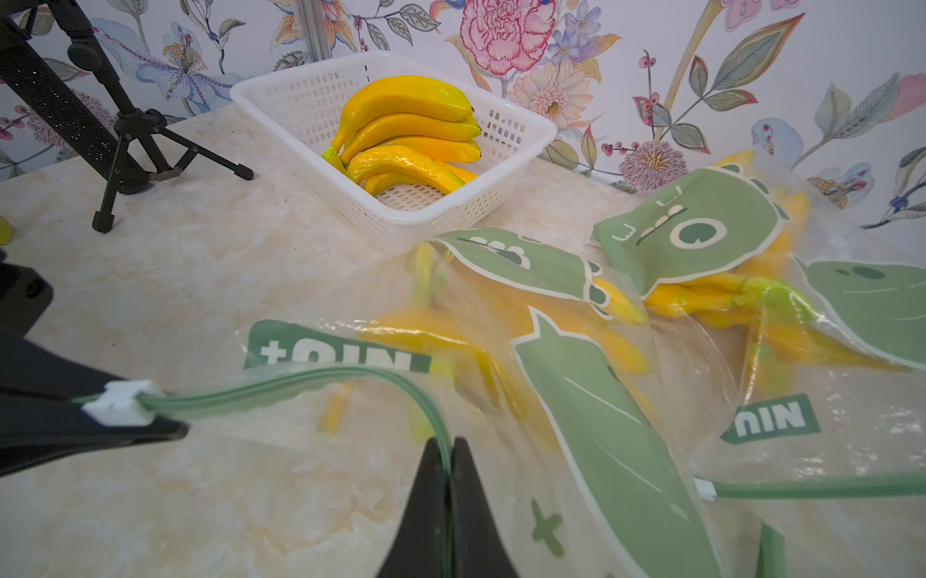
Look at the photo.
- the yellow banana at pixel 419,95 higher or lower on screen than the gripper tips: higher
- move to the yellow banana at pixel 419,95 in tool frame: 42 mm to the left, 96 mm up and 374 mm forward
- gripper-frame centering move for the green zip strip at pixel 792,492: 235 mm to the right and 137 mm down
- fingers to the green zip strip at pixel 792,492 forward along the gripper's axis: 78 mm
